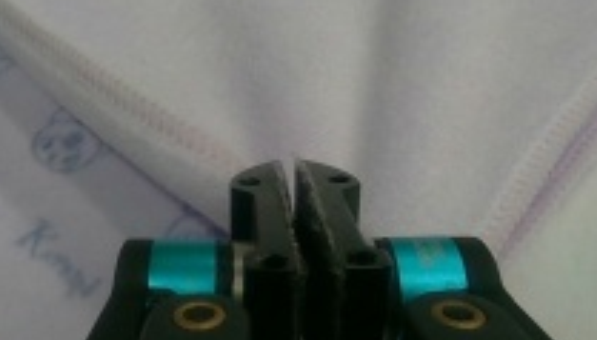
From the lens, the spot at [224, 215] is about 13.7 centimeters away.
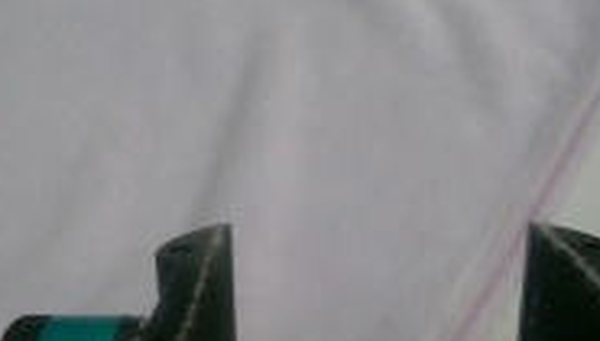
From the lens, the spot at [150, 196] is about 20.3 centimeters away.
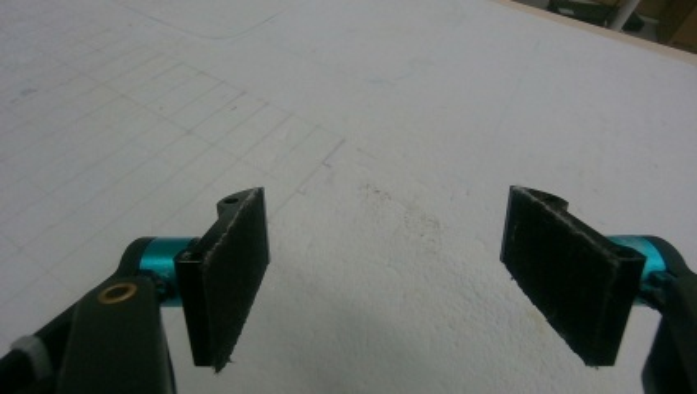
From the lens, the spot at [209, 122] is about 21.5 centimeters away.
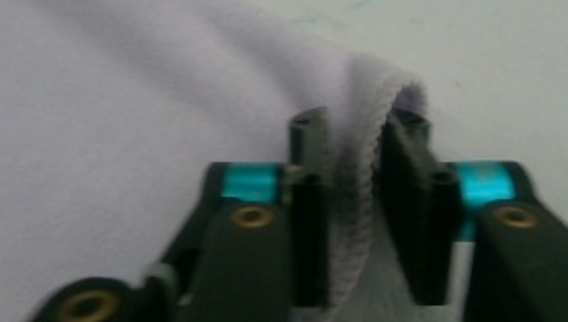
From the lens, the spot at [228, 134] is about 10.6 centimeters away.
